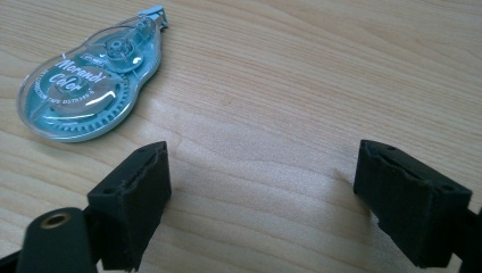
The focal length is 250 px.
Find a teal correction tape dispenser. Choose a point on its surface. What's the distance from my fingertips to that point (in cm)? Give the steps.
Where the fingertips would meet: at (260, 150), depth ≈ 11.2 cm
Teal correction tape dispenser: at (79, 91), depth ≈ 11.2 cm
Ahead = object depth - fingertip depth = 11.2 - 11.2 = 0.0 cm
Right of the fingertips ≈ -8.2 cm
Down from the fingertips ≈ -2.7 cm
Distance = √(ahead² + right² + down²) = √(0.0² + (-8.2)² + (-2.7)²) = 8.6 cm
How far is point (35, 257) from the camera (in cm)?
4.5
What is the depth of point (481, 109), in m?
0.124
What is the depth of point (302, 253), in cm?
9.3
